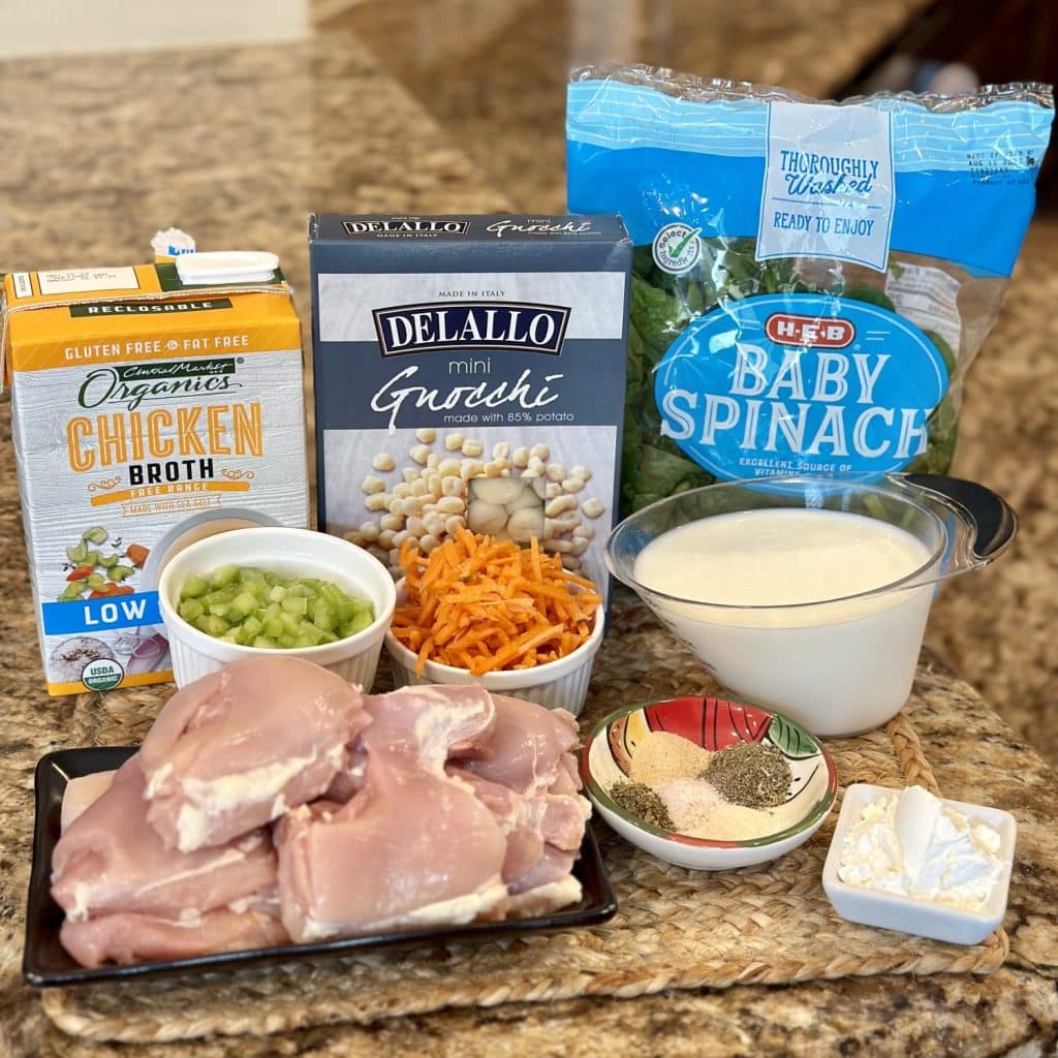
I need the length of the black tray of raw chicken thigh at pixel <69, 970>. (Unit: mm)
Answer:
It's 184 mm long.
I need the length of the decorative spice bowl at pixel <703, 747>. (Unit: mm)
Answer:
It's 91 mm long.
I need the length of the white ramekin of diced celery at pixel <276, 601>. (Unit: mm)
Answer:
It's 85 mm long.
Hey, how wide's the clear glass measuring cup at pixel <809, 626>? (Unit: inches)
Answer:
5.3 in
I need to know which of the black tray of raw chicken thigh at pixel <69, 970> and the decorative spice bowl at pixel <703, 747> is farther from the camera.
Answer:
The decorative spice bowl is further away.
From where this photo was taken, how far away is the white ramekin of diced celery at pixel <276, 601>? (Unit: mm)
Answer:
Close to 780 mm.
